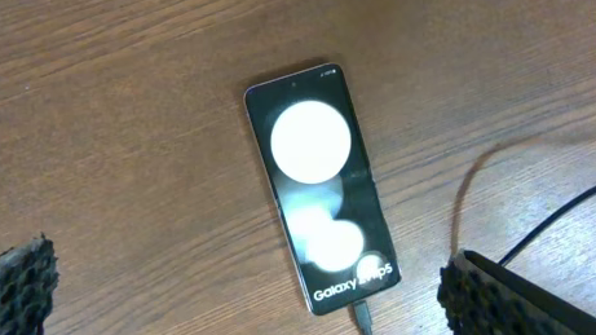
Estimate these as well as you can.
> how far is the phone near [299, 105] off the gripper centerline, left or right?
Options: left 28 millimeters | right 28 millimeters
right 28 millimeters
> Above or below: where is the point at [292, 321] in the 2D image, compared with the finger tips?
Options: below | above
below
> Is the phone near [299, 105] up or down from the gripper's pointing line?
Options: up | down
down
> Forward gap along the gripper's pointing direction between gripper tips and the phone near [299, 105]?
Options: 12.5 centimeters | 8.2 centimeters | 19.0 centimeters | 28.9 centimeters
19.0 centimeters
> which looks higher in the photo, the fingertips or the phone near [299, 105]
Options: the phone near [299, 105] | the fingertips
the phone near [299, 105]
